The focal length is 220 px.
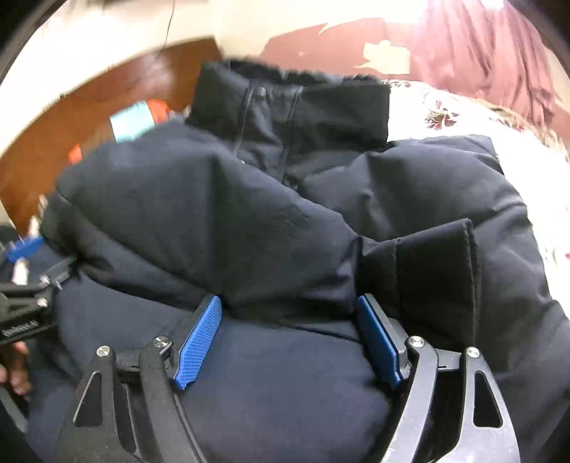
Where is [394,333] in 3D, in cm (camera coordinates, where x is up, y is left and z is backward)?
(-3.6, -4.2, -7.2)

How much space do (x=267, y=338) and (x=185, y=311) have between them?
0.045 metres

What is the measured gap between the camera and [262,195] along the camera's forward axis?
4.07 inches

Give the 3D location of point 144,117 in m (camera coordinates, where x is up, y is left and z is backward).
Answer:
(0.519, 0.597, -0.675)

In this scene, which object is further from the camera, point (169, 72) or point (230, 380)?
point (169, 72)

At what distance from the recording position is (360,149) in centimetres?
19.1

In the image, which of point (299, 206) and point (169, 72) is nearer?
point (299, 206)

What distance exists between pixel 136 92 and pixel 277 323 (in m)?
1.177

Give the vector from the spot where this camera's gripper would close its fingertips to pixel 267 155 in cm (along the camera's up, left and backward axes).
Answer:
(11.5, 1.8, -6.2)

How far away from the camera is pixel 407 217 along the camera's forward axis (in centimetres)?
11.9

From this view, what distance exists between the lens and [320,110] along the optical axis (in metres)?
0.197

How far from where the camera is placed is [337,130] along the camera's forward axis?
0.197 metres

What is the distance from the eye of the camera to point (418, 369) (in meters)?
0.051

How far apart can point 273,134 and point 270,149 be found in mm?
23

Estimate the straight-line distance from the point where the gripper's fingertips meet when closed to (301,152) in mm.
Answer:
136

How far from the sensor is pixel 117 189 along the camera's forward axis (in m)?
0.099

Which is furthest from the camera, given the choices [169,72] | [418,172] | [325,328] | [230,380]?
[169,72]

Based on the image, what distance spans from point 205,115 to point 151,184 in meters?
0.167

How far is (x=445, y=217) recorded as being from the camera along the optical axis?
0.333 ft

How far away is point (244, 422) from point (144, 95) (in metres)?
1.207

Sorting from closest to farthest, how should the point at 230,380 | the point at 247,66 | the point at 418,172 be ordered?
the point at 230,380, the point at 418,172, the point at 247,66

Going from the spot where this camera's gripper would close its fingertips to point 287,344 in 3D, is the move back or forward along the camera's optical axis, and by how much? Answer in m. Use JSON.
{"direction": "back", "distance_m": 0.040}

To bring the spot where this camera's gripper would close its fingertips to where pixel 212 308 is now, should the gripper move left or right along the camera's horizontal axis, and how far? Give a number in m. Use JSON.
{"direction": "left", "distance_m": 0.036}

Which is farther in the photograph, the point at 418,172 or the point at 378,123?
the point at 378,123

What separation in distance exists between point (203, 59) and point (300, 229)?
1.379m

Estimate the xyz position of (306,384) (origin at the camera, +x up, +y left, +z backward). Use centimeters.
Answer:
(-5.2, -0.7, -6.7)

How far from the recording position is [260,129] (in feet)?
0.673
